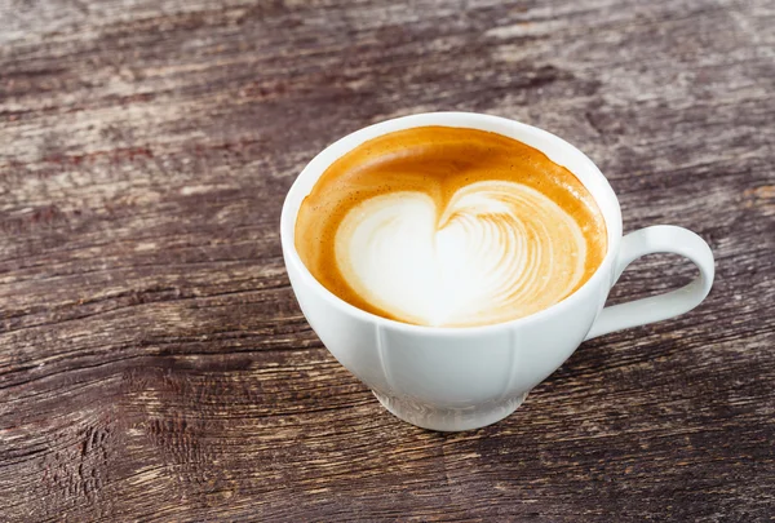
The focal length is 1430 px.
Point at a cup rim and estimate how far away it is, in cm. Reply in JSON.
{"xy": [446, 122], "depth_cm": 46.4}
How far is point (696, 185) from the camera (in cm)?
54.1
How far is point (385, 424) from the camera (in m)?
0.450
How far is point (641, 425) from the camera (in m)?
0.445
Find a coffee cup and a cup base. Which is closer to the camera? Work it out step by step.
Coffee cup: at (497, 349), depth ≈ 39.5 cm
Cup base: at (448, 413), depth ≈ 43.8 cm
Compare the depths: 39.5 < 43.8
Answer: coffee cup
